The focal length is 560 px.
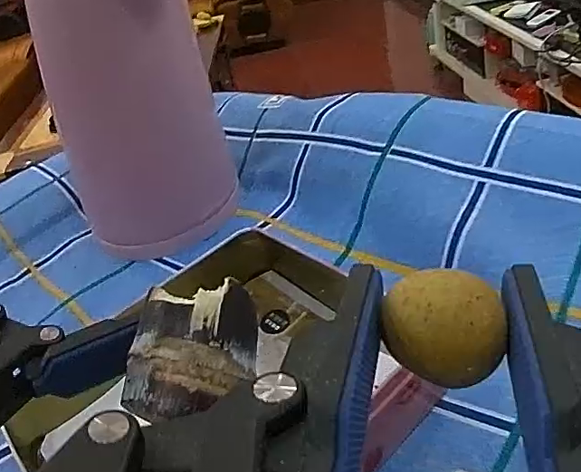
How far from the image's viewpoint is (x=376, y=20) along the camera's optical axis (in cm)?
355.8

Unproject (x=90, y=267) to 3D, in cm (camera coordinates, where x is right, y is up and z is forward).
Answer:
(-16.5, -3.0, 43.4)

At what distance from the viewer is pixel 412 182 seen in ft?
1.220

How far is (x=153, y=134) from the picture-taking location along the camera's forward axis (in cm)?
38.8

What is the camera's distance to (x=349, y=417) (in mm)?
83

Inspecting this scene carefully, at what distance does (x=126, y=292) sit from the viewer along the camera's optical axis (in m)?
0.403

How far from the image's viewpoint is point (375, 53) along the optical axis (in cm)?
301.0

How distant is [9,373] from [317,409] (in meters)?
0.120

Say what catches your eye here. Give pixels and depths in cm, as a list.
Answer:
- tin (286, 266): 35.2 cm
- chunk (190, 351): 15.1 cm
- yellowish round fruit (445, 340): 10.5 cm

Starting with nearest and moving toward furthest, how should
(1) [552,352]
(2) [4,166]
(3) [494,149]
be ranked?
(1) [552,352] → (3) [494,149] → (2) [4,166]

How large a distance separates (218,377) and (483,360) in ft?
0.250

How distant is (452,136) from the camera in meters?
0.377

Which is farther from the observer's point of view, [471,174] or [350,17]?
[350,17]

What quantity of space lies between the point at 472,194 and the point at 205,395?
253mm

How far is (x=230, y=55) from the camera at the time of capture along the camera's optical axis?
3328 millimetres

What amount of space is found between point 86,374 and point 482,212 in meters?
0.258

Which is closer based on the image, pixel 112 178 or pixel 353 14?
pixel 112 178

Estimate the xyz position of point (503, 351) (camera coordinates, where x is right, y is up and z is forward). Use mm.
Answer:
(42, -25, 106)
